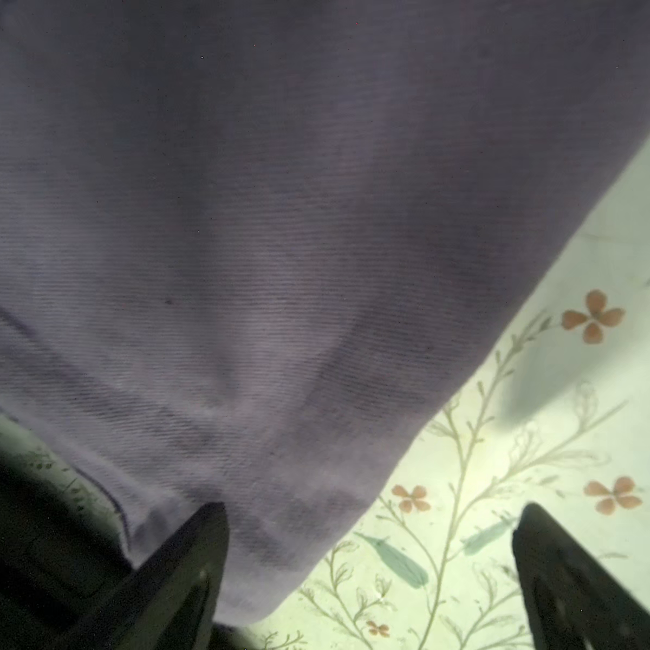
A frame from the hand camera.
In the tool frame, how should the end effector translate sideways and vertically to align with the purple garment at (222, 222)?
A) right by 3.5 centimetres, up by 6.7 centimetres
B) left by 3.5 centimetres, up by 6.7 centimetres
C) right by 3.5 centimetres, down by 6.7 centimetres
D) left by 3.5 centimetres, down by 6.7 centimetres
B)
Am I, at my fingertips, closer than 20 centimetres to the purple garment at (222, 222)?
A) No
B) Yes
B)
